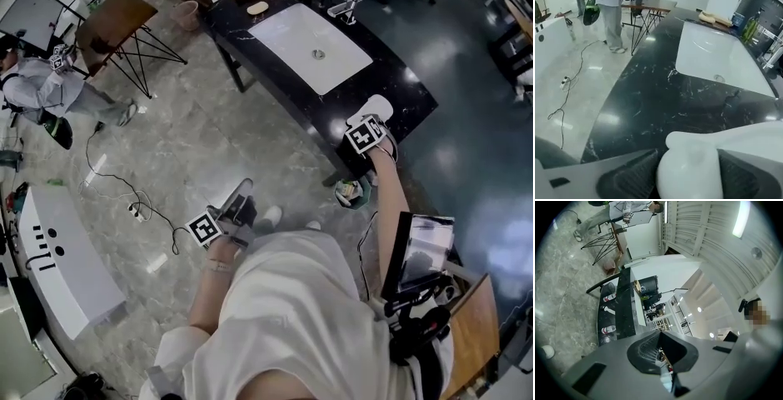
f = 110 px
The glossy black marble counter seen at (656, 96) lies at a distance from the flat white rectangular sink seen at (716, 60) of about 9 inches.
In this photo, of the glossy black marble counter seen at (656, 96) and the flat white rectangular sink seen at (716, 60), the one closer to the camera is the glossy black marble counter.
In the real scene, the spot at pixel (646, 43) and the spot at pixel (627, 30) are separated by 103 inches, point to point.
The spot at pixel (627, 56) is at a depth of 68 inches.
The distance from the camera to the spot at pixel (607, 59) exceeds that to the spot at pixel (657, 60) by 57 inches.
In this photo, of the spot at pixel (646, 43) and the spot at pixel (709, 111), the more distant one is the spot at pixel (646, 43).
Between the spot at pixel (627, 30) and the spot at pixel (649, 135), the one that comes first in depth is the spot at pixel (649, 135).
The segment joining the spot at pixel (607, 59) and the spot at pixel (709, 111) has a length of 74 inches.
